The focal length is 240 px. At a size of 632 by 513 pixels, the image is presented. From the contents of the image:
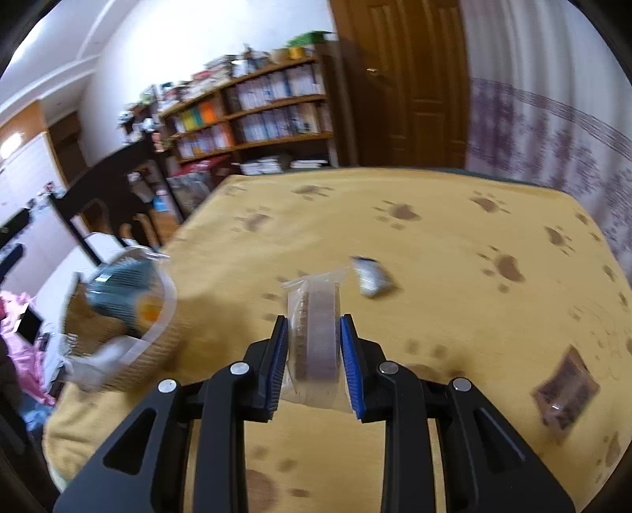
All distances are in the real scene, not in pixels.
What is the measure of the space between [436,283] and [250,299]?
0.664 ft

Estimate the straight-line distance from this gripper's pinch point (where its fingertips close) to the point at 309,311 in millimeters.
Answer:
16

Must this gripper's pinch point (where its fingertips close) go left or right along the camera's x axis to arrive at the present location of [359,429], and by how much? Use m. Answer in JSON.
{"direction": "right", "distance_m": 0.033}

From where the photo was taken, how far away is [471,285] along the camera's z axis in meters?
0.217

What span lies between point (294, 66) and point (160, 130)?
5.373 feet

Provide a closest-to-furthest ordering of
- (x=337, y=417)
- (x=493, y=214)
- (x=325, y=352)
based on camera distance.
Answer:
(x=325, y=352)
(x=337, y=417)
(x=493, y=214)

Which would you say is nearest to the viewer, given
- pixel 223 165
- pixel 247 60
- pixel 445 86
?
pixel 445 86

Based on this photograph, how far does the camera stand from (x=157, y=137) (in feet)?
6.089

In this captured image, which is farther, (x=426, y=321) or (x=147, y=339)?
(x=426, y=321)

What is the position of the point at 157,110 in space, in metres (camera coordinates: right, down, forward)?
(-1.722, -1.640, 1.864)

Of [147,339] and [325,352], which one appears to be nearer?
[325,352]

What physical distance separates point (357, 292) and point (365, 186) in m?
0.222

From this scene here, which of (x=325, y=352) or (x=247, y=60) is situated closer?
(x=325, y=352)

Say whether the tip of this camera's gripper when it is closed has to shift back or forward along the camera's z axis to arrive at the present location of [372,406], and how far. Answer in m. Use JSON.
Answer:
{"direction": "back", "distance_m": 0.067}

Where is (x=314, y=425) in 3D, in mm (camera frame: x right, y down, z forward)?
(0, 129, 158)

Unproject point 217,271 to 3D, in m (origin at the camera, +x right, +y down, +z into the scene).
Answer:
(-0.127, 0.015, 0.303)

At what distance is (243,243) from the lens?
0.334 metres

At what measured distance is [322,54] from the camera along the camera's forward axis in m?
1.049

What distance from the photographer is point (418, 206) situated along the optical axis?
1.082 ft

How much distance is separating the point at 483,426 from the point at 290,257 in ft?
0.888

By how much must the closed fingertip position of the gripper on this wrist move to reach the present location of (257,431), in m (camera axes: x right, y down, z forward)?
(-0.047, 0.104, 0.029)

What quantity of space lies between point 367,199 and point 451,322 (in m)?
0.233

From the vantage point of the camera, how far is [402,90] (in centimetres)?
116.2

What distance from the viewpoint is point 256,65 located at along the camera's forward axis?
1.194 metres

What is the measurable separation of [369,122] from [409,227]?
1.423m

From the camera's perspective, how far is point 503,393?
0.132 m

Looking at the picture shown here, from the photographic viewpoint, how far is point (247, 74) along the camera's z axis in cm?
121.5
